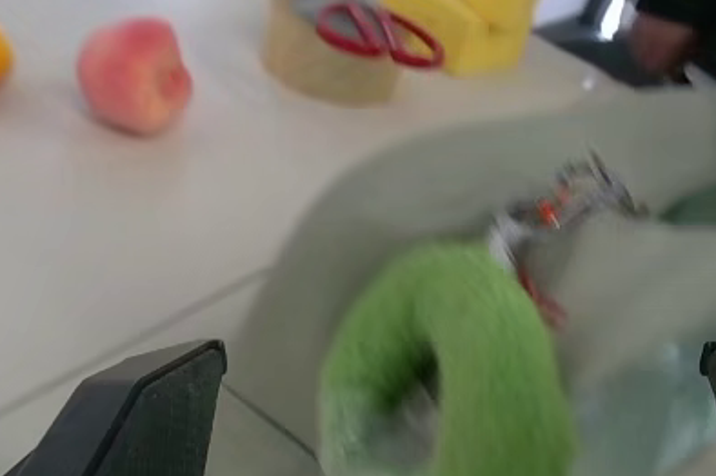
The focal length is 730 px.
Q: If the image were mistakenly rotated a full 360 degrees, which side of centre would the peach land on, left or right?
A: left
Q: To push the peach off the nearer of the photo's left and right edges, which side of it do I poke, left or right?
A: right
